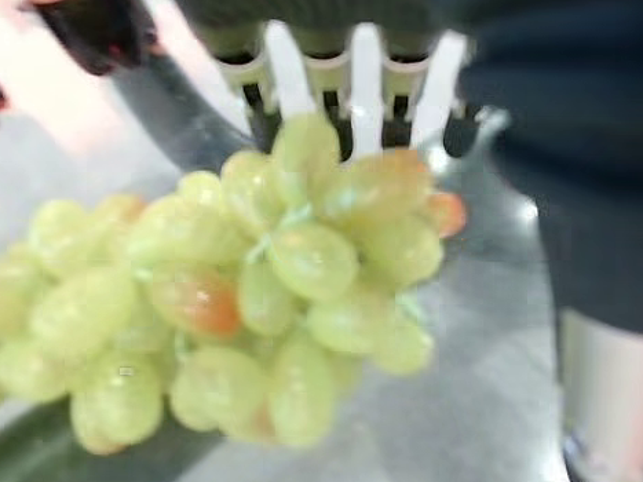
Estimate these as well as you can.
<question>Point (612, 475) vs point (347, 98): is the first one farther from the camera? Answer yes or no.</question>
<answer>no</answer>
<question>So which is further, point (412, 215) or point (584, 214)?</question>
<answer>point (412, 215)</answer>
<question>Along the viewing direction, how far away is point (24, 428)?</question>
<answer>17.9 centimetres</answer>
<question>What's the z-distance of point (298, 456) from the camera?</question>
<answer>16.3 centimetres</answer>
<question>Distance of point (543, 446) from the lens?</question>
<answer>14.4 centimetres</answer>
